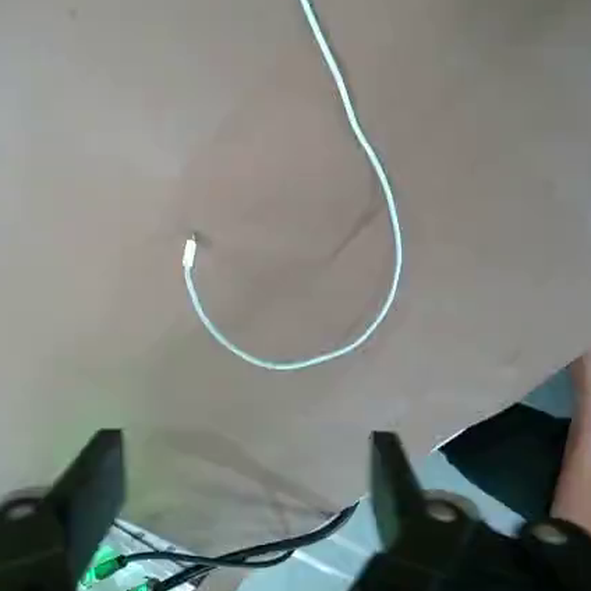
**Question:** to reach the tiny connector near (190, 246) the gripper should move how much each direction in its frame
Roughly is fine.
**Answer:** 6 cm to the left / 4 cm up / 24 cm forward.

